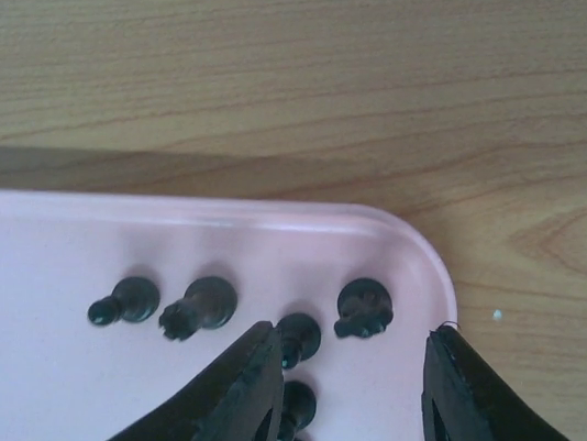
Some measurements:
Work out how far left or right the pink tray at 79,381 is from the claw. A rough figure will do.
Left by 10 cm.

What direction, left or right, puts the gripper in line with the black pawn at 133,301?
Left.

For this image, determine the depth of the pink tray. A rough figure will do.
Around 15 cm.

Up or down from the gripper's aim in the wrist cam: how far to the pink tray? A rough figure will do.
Down by 5 cm.

